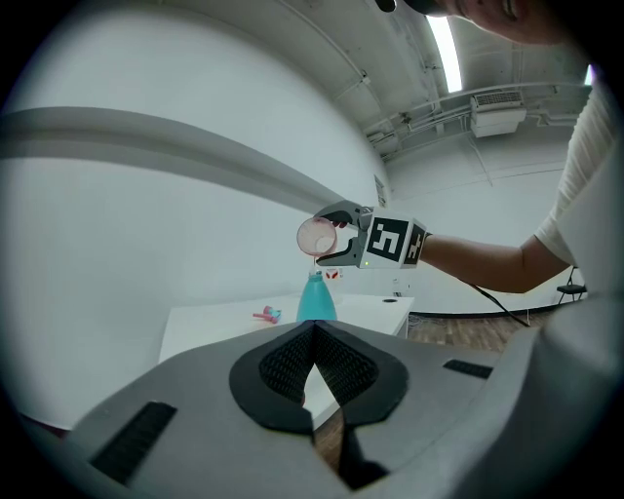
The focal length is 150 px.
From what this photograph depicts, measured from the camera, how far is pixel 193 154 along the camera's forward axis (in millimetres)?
521

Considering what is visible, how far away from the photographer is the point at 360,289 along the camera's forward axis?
1523 mm

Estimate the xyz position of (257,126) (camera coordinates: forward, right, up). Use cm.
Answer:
(62.6, -30.1, 67.0)

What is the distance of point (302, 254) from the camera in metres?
0.976

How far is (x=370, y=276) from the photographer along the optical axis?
177.9 cm

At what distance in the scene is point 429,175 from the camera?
2.020 m

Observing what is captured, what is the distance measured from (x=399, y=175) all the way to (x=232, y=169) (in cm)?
286.6

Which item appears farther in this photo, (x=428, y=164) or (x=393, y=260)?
(x=428, y=164)

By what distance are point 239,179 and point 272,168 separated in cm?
19.7

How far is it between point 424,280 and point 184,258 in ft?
9.380

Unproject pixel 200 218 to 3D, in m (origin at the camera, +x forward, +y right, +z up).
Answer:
(0.556, -0.507, 0.141)

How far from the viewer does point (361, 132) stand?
6.085 ft

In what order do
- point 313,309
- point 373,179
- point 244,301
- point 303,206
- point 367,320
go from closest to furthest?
point 313,309, point 367,320, point 244,301, point 303,206, point 373,179

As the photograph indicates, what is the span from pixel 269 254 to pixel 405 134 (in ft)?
9.488

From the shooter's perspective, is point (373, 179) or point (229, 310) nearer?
point (229, 310)

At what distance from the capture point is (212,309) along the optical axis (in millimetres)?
463

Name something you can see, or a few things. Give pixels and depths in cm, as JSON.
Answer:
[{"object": "cup", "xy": [316, 237], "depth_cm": 29.3}, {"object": "container", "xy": [314, 298], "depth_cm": 23.5}]

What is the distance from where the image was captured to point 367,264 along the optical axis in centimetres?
20.3
